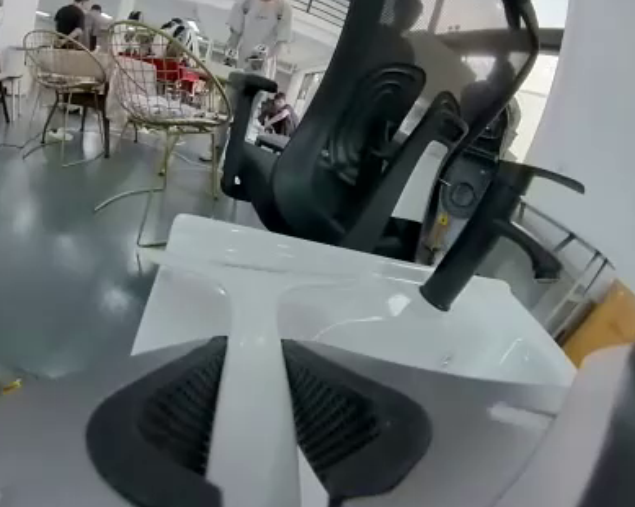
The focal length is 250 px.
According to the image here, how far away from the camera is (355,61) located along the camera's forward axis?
12.98 inches

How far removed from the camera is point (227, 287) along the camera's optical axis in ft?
0.513

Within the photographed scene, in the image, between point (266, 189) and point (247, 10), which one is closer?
point (266, 189)

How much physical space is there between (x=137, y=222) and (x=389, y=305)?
3.394 ft

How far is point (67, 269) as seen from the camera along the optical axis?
20.37 inches

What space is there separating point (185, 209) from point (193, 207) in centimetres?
5.0

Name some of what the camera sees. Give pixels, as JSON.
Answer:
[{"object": "white handle", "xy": [253, 362]}]

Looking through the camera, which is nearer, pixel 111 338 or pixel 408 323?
pixel 408 323

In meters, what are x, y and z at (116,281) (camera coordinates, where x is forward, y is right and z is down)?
(0.607, -0.616, 0.106)

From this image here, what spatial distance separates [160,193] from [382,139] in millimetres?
1160

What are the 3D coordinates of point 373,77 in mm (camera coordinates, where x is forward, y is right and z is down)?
(364, 108, -290)

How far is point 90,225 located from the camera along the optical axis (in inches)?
27.38

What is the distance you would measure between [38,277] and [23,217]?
1.253 ft

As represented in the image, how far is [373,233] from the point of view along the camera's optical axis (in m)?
0.463

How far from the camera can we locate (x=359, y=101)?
1.289 ft

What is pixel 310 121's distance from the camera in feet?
1.287

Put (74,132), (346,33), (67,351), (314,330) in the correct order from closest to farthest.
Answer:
(314,330), (346,33), (67,351), (74,132)

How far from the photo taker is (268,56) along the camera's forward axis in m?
1.383
